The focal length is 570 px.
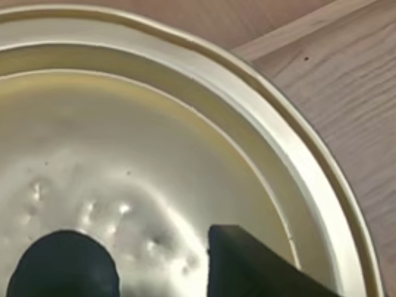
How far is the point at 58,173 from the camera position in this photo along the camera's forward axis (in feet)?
0.507

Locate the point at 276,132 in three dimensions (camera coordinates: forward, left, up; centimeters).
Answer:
(17.4, -2.3, 0.5)

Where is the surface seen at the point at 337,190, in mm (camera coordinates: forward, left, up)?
(173, -39, -12)

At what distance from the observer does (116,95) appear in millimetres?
169

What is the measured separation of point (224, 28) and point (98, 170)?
0.444ft

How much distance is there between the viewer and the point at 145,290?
0.149 meters

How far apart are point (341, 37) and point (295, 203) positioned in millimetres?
127

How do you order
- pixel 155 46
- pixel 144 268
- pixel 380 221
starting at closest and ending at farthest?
pixel 144 268, pixel 155 46, pixel 380 221

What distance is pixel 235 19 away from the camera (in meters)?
0.273

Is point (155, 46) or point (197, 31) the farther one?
point (197, 31)

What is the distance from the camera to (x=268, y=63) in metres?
0.254

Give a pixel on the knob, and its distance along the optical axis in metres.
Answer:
(62,291), 0.121 metres

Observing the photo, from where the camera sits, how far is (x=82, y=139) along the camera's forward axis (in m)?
0.160

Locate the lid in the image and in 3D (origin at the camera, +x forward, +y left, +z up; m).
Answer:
(128, 146), at (0.163, 0.020, 0.000)

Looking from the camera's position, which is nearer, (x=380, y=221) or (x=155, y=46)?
(x=155, y=46)

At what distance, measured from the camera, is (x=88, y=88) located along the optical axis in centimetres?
16.7

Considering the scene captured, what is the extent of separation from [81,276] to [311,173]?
7.9 cm

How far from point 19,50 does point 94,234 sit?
5.9 centimetres

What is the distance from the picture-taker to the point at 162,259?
0.153 meters
